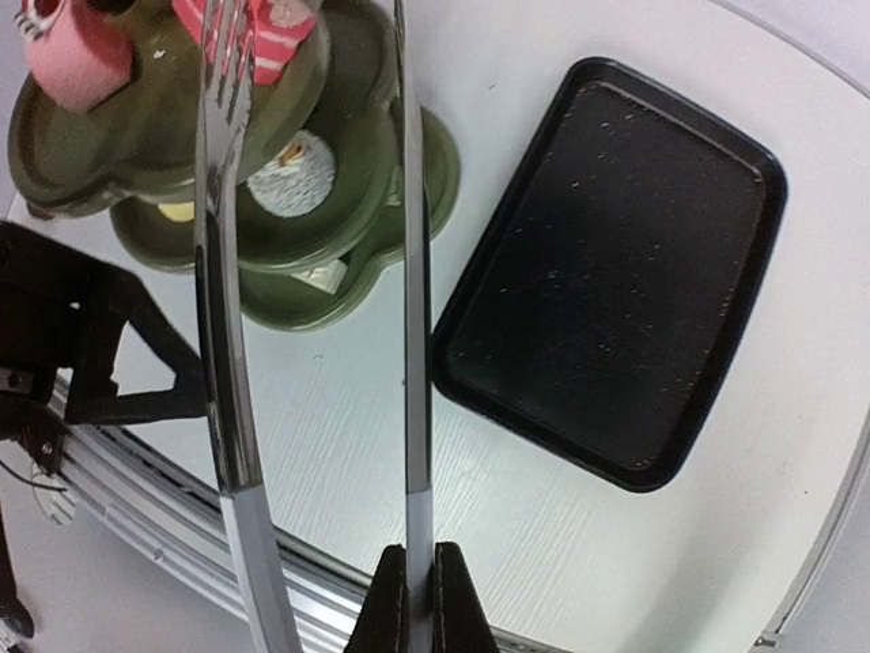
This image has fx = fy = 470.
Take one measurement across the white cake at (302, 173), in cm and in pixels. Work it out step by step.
Physical size: about 5.6 cm
Edges: (264, 209), (331, 148)
Apparent size = sqrt((331 - 264)^2 + (209 - 148)^2) = 91 px
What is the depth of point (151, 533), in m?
0.413
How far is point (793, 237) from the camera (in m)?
0.358
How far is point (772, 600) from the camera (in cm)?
34.0
